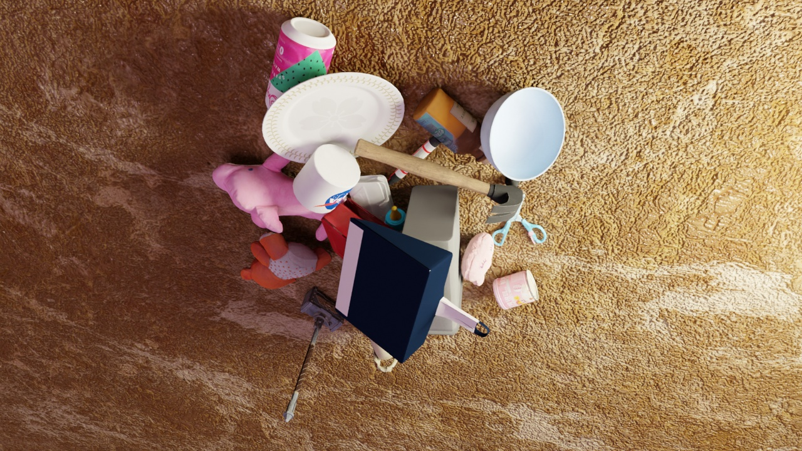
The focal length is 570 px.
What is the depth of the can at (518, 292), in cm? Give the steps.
Edge pixels: (494, 295), (536, 284)
Actual size ≈ 9.0 cm
Size in pixels = √((536 - 494)² + (295 - 284)²) = 43 px
Depth = focal length · actual size / size in pixels = 570 · 9.0 / 43 = 119.3 cm
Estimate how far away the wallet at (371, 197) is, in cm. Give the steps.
Edge pixels: (358, 181), (392, 205)
Actual size ≈ 8.1 cm
Size in pixels = √((392 - 358)² + (205 - 181)²) = 42 px
Depth = focal length · actual size / size in pixels = 570 · 8.1 / 42 = 109.9 cm
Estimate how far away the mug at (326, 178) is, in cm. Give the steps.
Edge pixels: (349, 152), (303, 206)
Actual size ≈ 12.9 cm
Size in pixels = √((349 - 303)² + (206 - 152)²) = 71 px
Depth = focal length · actual size / size in pixels = 570 · 12.9 / 71 = 103.6 cm
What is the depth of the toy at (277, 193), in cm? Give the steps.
Edge pixels: (221, 189), (356, 162)
Actual size ≈ 26.3 cm
Size in pixels = √((356 - 221)² + (189 - 162)²) = 138 px
Depth = focal length · actual size / size in pixels = 570 · 26.3 / 138 = 108.6 cm
